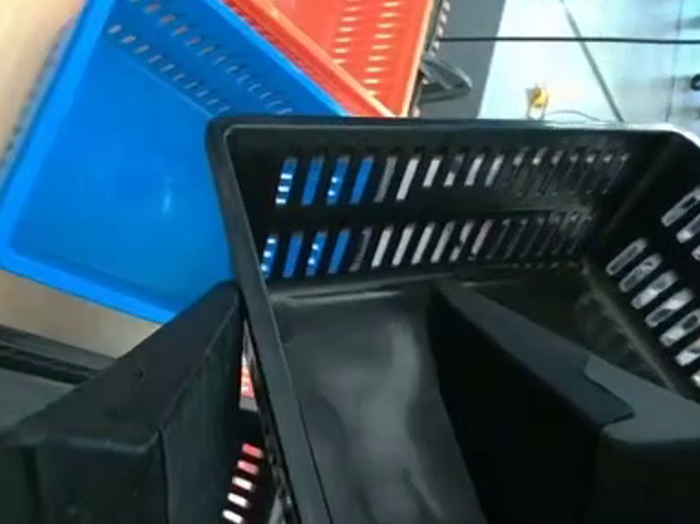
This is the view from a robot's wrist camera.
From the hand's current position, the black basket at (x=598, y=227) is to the right.
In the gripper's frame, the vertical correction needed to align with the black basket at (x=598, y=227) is 2.7cm down.
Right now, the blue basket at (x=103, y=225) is 16.5cm from the gripper tips.
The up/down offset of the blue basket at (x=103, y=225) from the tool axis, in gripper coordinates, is 4.1cm down.
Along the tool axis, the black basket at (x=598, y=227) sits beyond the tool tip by 9.7cm.
